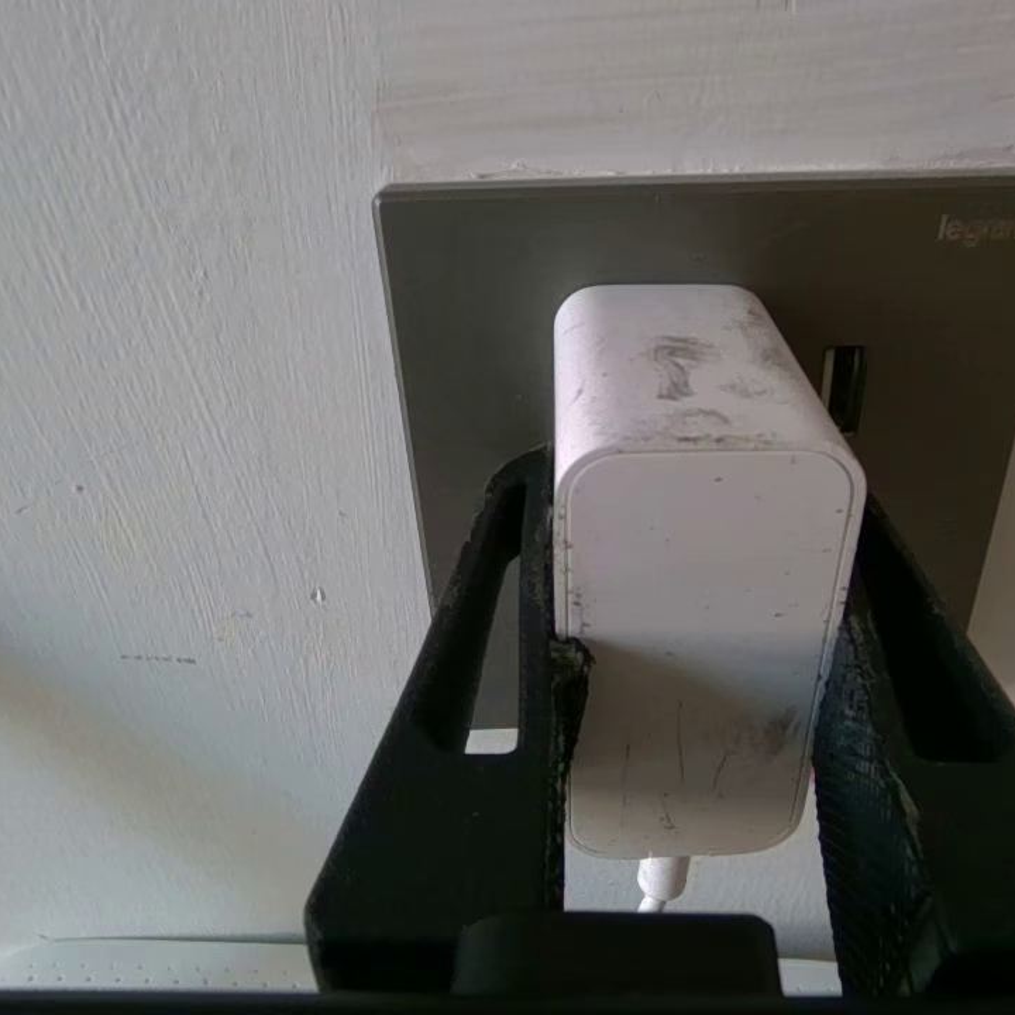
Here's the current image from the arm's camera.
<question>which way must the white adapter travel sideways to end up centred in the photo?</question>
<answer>Left</answer>
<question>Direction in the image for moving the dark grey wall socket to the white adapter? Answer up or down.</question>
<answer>Down</answer>
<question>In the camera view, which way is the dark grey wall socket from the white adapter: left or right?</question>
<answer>Right</answer>
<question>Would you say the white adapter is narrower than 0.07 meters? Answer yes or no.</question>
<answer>Yes</answer>
